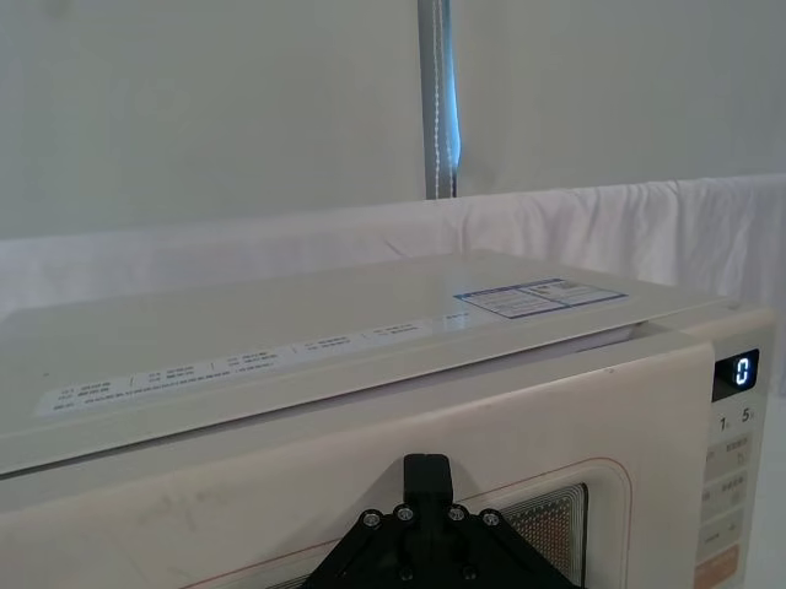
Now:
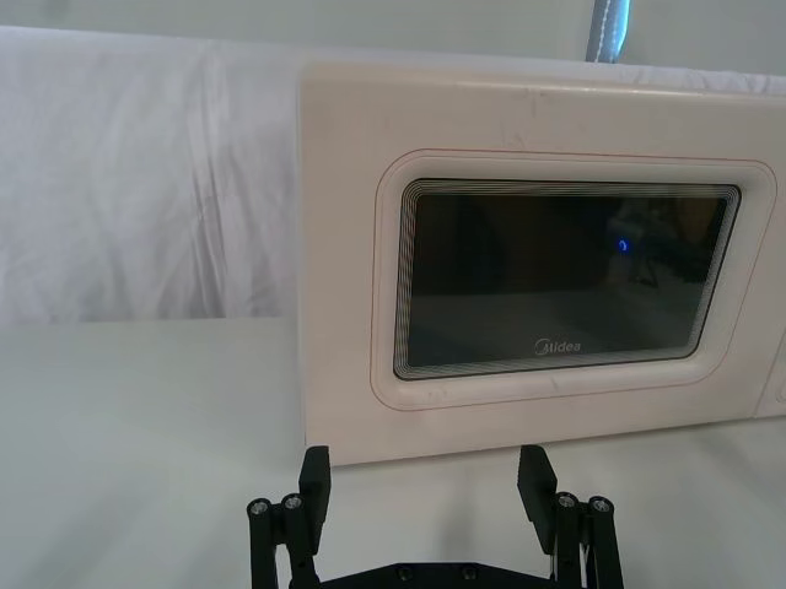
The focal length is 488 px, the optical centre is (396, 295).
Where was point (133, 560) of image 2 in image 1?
out of view
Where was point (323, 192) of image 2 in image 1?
out of view
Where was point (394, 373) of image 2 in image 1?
out of view
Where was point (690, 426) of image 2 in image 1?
out of view
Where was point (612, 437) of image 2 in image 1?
out of view
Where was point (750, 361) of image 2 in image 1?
out of view
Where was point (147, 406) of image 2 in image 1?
out of view
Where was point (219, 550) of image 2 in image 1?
out of view
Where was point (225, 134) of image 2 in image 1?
out of view
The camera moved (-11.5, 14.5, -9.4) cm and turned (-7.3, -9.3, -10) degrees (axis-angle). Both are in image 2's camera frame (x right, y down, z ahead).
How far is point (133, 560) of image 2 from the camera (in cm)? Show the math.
Match in image 1: out of view, so can't triangulate
Estimated depth ≈ 27.1 cm
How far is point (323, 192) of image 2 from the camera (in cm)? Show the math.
Match in image 1: out of view, so can't triangulate
Estimated depth ≈ 24.4 cm
